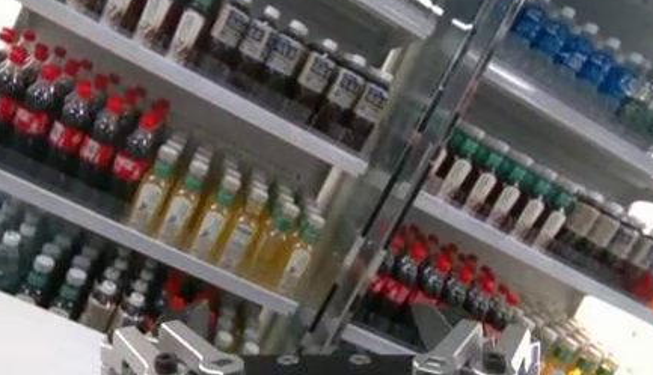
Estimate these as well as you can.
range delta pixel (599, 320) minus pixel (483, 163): 375 millimetres
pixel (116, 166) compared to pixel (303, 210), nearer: pixel (116, 166)
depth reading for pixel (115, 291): 1066 millimetres
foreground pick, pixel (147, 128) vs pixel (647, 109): pixel (147, 128)
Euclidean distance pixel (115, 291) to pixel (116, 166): 282 millimetres
